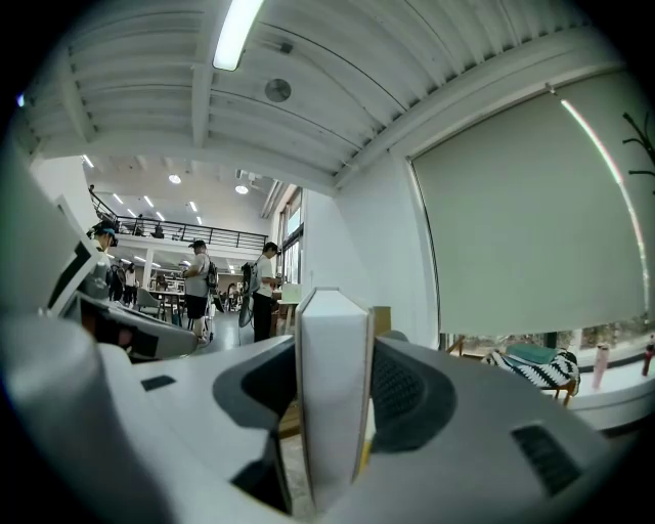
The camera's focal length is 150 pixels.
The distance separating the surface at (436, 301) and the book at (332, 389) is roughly 1445 mm.
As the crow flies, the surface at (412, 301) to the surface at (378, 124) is 1889 mm.
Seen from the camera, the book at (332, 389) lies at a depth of 77 mm.
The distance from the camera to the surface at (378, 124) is 1370 mm.
